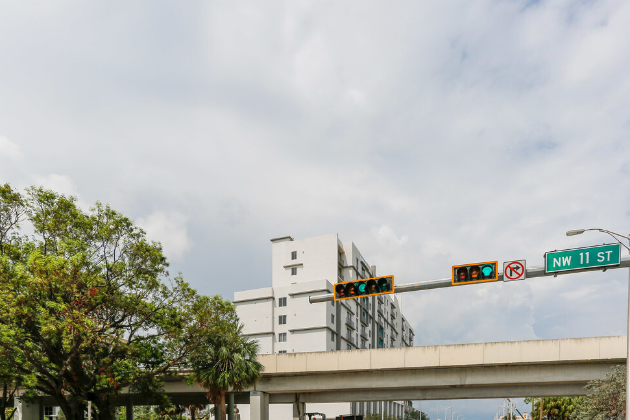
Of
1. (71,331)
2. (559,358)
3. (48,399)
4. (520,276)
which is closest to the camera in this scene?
(520,276)

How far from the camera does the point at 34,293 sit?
107ft

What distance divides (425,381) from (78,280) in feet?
83.9

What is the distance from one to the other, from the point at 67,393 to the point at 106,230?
16832 millimetres

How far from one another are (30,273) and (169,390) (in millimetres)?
22303

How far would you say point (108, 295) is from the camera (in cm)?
3573

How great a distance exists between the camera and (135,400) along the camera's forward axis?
5450 centimetres

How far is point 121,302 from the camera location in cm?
3568

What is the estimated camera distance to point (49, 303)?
32355 millimetres

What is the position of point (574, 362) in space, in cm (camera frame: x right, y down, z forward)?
(1783, 1047, 4016)

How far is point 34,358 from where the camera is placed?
34587 millimetres

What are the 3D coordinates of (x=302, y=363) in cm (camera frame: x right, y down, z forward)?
(-94, 1200, 4627)

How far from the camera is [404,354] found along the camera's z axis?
43.8 metres

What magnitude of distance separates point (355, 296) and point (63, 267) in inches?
792

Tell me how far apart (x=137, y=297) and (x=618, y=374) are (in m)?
28.9

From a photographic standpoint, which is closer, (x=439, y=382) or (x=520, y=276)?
(x=520, y=276)

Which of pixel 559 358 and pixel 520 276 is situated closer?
pixel 520 276

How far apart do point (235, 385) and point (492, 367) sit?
18.4m

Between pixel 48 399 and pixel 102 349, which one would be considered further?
pixel 48 399

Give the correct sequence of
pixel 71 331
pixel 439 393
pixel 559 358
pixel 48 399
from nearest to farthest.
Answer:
pixel 71 331, pixel 559 358, pixel 439 393, pixel 48 399

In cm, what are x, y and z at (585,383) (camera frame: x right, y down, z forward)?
(1912, 1224, 4128)

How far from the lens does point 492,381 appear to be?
140 feet

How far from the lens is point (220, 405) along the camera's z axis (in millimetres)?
43088
